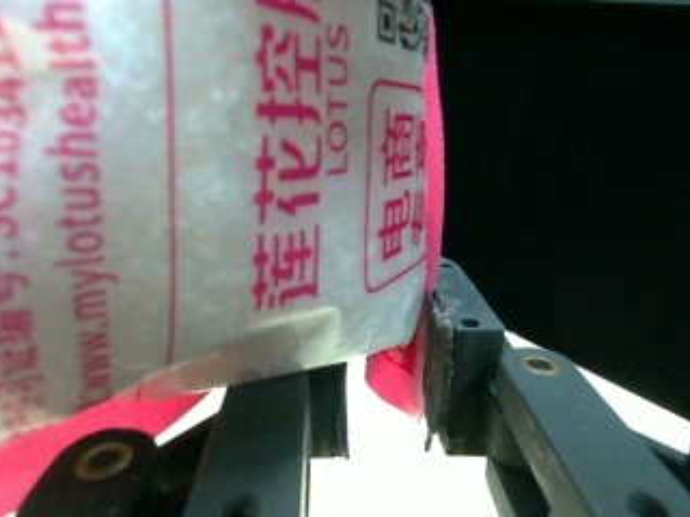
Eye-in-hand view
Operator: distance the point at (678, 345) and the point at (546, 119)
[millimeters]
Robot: 223
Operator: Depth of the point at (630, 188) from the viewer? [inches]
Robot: 15.5
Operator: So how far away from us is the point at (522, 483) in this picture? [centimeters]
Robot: 7.0
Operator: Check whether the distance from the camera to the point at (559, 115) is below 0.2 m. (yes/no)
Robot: no
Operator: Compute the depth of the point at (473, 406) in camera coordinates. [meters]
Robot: 0.079
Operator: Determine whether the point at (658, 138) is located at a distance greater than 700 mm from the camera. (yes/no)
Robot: no
